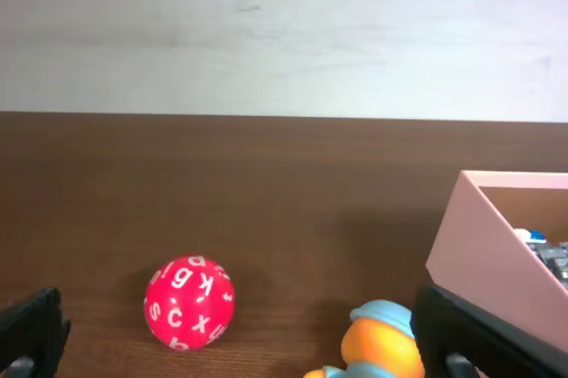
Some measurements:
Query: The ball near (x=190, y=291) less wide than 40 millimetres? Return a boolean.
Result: False
